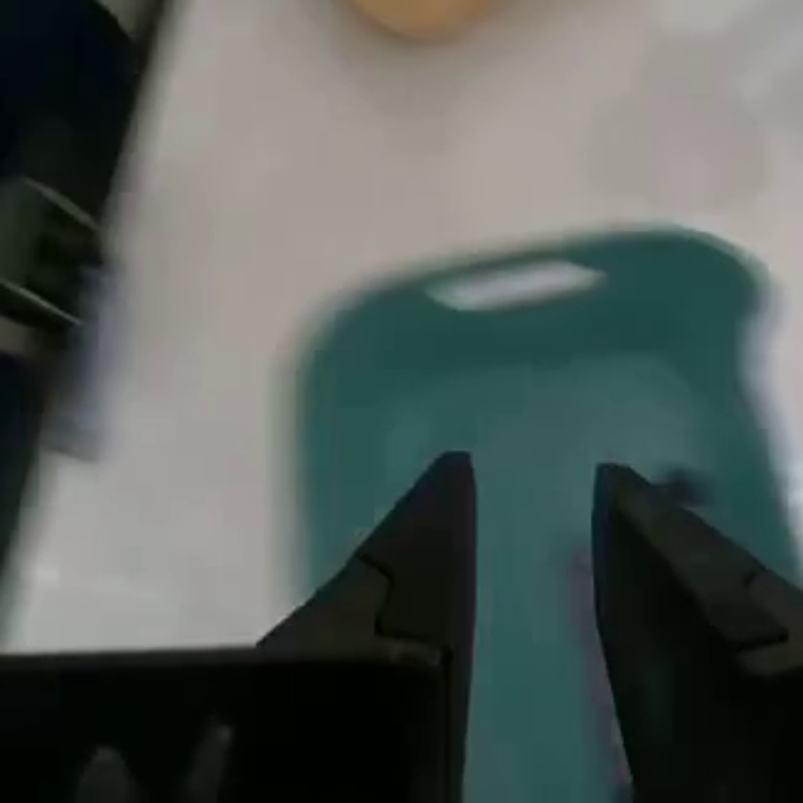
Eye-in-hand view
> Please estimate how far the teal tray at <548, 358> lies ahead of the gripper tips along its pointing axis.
Approximately 18.1 centimeters
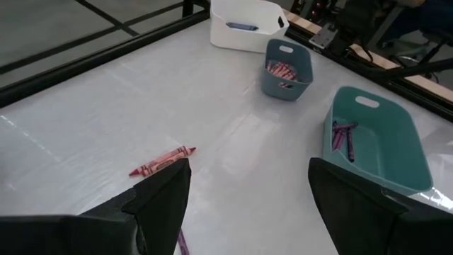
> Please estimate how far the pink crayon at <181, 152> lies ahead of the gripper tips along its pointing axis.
Approximately 24.5 centimeters
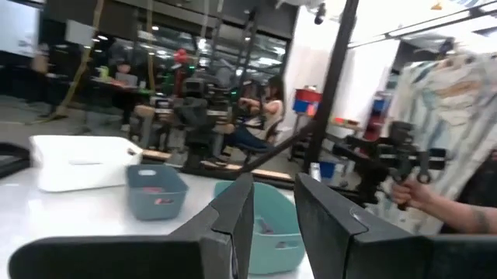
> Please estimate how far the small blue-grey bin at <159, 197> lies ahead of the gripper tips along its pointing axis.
Approximately 31.7 centimeters
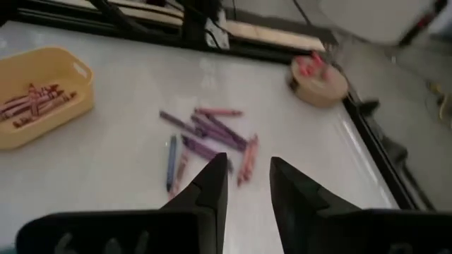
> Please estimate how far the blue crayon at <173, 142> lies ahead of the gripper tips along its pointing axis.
Approximately 23.0 centimeters
